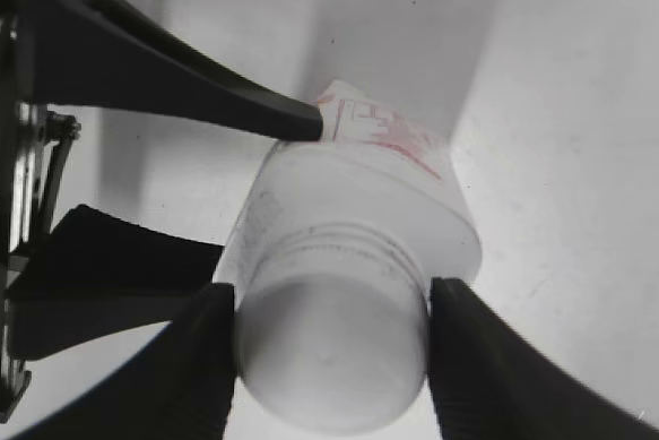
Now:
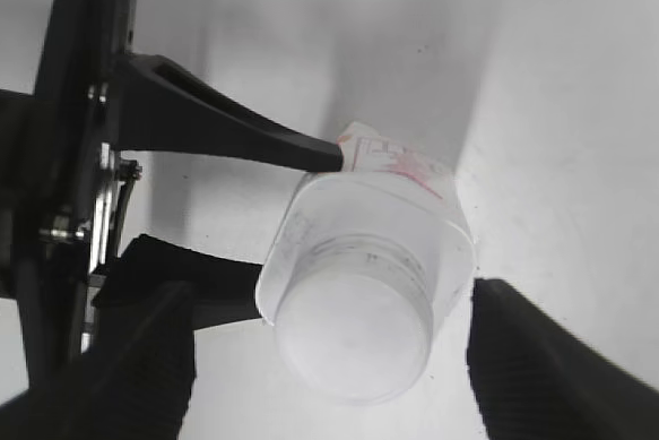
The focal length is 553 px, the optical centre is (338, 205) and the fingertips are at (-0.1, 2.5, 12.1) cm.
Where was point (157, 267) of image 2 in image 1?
[96, 248]
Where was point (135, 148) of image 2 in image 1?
[57, 102]
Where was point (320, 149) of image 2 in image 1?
[295, 113]
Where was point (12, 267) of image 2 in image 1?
out of view
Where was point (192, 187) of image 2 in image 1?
[148, 147]
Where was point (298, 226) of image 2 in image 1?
[266, 209]
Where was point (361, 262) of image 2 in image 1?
[342, 261]
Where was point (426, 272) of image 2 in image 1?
[422, 271]
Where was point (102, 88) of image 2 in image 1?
[12, 22]
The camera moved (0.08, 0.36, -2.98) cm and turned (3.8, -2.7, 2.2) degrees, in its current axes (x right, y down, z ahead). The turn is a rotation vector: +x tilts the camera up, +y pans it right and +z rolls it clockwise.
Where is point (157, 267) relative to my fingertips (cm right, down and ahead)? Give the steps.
Same point in image 1: (96, 248)
Lens distortion: small
Corrected for the turn = (96, 248) rotated by (-3.8, 2.7, -2.2) degrees = (127, 293)
Shift in x = 127 − 157 = -30 px
Pixels from centre = 127 − 338 = -211 px
Depth = (focal length × move right − pixels from centre × move ahead) / shift = (553 × 0.08 − (-211) × (-2.98)) / (-30) = (44.24 − 628.78) / (-30) = -584.54 / (-30) = 19.5 cm
Right of the camera = (x − centre x) × depth / focal length = (157 − 338) × 19.5 / 553 = -6.4 cm
Down from the camera = (y − centre y) × depth / focal length = (267 − 205) × 19.5 / 553 = 2.2 cm
From the fingertips = (right, down, depth) − fingertips = (-6.4, 2.2, 19.5) − (-0.1, 2.5, 12.1) = (-6.3, -0.3, 7.4) cm
Would the fingertips close on that exact spot? no
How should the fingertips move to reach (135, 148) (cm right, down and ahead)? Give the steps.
Same point in image 1: (57, 102)
Lens distortion: small
Corrected for the turn = (57, 102) rotated by (-3.8, 2.7, -2.2) degrees = (89, 151)
Shift in x = 89 − 135 = -46 px
Pixels from centre = 89 − 338 = -249 px
Depth = (focal length × move right − pixels from centre × move ahead) / shift = (553 × 0.08 − (-249) × (-2.98)) / (-46) = (44.24 − 742.02) / (-46) = -697.78 / (-46) = 15.2 cm
Right of the camera = (x − centre x) × depth / focal length = (135 − 338) × 15.2 / 553 = -5.6 cm
Down from the camera = (y − centre y) × depth / focal length = (148 − 205) × 15.2 / 553 = -1.6 cm
From the fingertips = (right, down, depth) − fingertips = (-5.6, -1.6, 15.2) − (-0.1, 2.5, 12.1) = (-5.5, -4.1, 3.1) cm
Would the fingertips close on that exact spot? no
